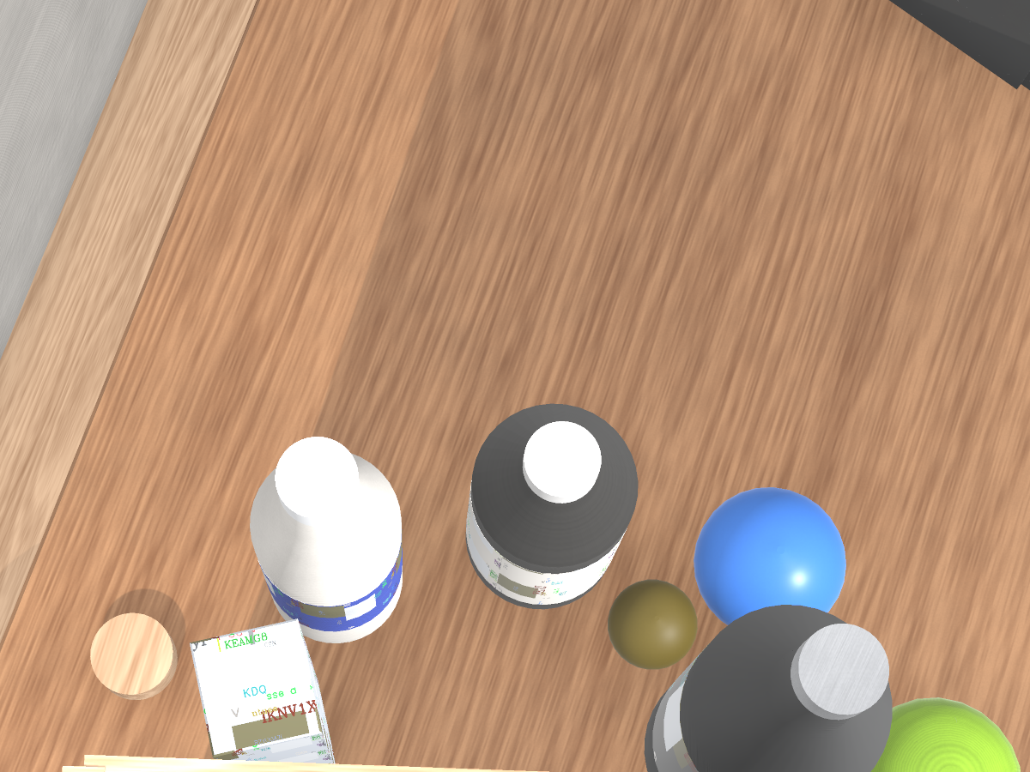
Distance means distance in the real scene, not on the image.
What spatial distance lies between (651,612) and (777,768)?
0.192 metres

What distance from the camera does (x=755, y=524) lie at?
1.059 metres

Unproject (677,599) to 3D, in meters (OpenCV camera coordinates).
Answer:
(0.071, 0.093, 1.079)

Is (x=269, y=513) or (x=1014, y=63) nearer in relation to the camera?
(x=269, y=513)

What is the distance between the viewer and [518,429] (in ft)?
3.258

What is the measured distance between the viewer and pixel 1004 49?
1.151 meters

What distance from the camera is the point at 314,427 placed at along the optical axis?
1126mm

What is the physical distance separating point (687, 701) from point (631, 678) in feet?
0.592

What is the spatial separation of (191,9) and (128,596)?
1.013 metres

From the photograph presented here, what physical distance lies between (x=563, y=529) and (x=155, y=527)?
0.225 metres

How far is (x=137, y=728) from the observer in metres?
1.091

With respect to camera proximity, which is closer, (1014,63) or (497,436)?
(497,436)

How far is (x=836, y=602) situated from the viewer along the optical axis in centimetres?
111.7

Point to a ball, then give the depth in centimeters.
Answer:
[768,554], 105.3 centimeters

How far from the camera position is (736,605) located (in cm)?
106.2

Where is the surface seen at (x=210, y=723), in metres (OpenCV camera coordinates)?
(-0.110, 0.122, 0.892)

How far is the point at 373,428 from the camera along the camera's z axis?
1.127m

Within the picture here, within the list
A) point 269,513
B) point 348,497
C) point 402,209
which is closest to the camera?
point 348,497
